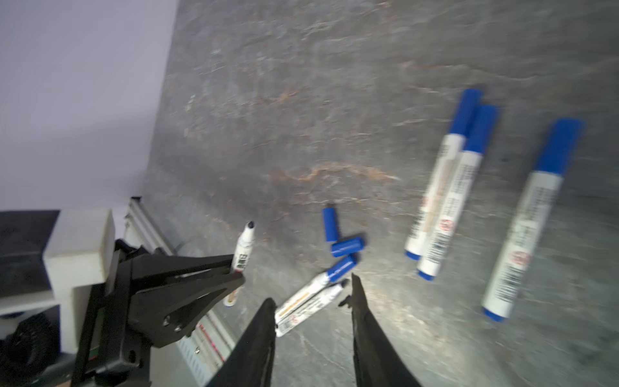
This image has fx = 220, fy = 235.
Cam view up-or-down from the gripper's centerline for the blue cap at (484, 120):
Up.
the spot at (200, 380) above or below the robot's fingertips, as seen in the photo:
Below.
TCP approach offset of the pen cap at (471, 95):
4.7 inches.
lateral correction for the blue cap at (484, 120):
Right.
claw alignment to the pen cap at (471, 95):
Right 5.0 inches, then up 2.8 inches.
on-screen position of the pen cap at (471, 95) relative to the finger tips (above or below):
Above.
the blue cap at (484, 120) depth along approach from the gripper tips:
4.1 inches.
